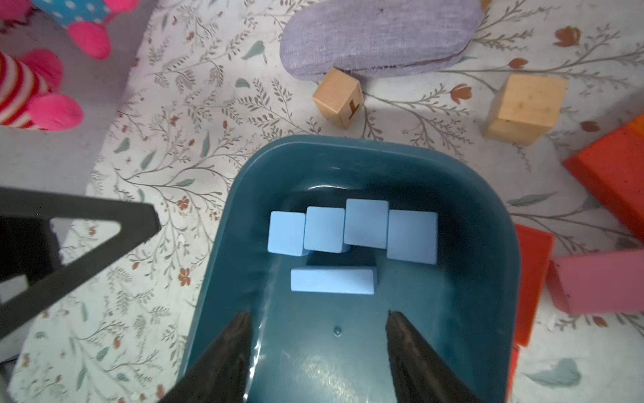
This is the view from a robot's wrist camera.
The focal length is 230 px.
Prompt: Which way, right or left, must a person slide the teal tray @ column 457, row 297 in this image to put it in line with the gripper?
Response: Left.

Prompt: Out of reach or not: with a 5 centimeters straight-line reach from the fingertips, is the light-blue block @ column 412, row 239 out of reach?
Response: Yes.

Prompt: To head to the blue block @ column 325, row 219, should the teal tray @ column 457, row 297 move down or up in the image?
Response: Up.

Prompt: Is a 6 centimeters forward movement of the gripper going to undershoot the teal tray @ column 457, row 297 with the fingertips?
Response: No.

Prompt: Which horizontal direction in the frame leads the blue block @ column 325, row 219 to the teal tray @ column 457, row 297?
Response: Right.

